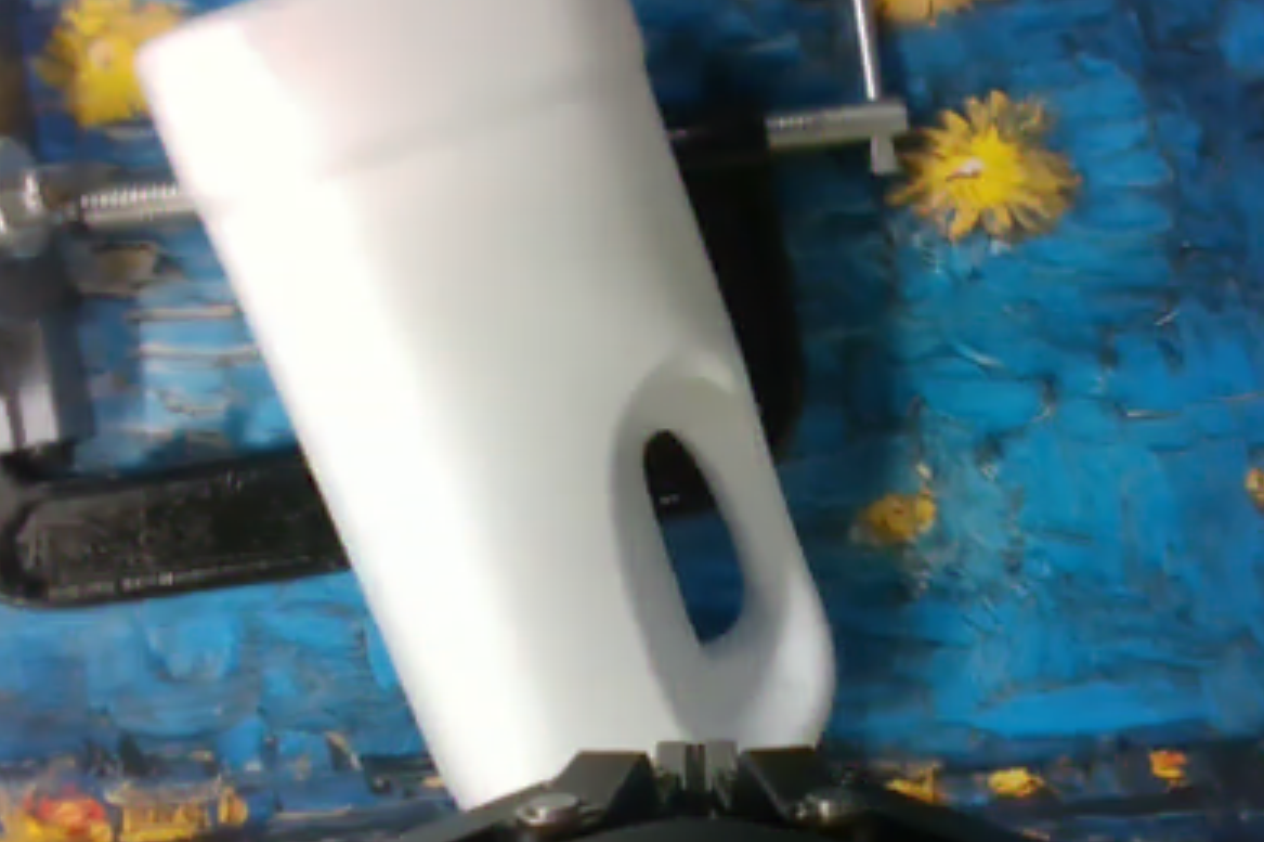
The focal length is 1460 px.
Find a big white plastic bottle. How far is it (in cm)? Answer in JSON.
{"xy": [404, 105], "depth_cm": 35.5}
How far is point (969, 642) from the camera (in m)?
0.501
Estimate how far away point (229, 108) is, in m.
0.350
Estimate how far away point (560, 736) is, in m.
0.397
